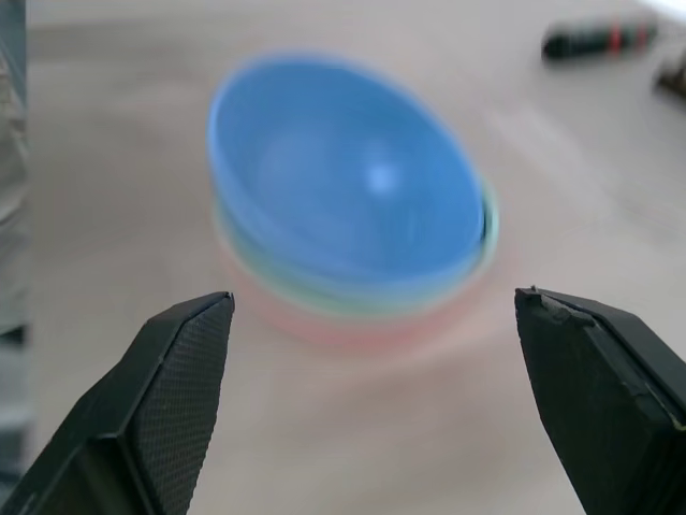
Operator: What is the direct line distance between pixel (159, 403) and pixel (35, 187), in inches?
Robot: 11.9 in
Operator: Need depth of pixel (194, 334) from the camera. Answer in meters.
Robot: 0.077 m
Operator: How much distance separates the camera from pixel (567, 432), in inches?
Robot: 3.0 in
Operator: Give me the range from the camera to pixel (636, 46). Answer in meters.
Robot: 0.471 m
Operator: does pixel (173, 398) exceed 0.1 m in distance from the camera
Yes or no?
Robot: No
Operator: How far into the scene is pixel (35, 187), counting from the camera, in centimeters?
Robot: 28.9 cm
